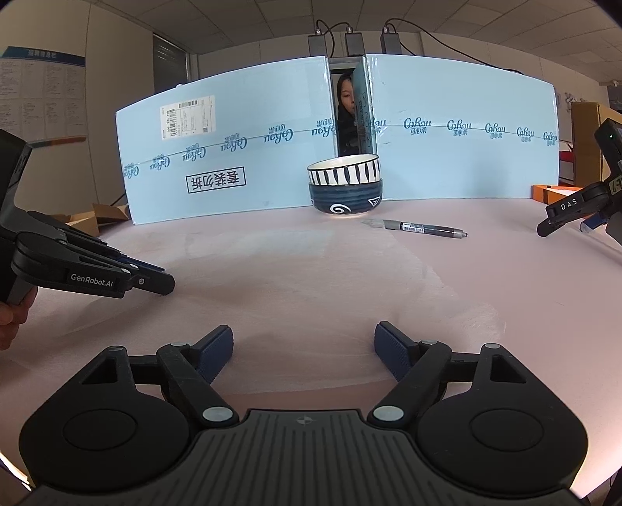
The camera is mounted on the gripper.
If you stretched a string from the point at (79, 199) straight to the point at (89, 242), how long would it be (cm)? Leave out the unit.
218.9
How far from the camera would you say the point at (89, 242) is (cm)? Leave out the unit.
19.8
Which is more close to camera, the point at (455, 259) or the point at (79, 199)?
point at (455, 259)
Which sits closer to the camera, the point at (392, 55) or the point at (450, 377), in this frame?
point at (450, 377)
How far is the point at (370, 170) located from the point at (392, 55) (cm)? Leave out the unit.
25.5
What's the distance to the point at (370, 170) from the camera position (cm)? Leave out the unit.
38.9
